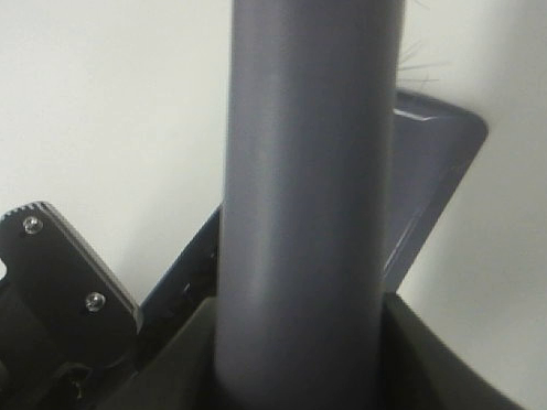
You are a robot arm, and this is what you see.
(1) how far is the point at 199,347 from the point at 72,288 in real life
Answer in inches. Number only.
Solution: 5.6
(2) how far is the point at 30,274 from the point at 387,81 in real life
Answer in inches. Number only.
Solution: 6.9
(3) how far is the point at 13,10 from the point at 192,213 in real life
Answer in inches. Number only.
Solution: 9.7
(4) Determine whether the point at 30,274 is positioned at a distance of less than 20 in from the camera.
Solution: yes
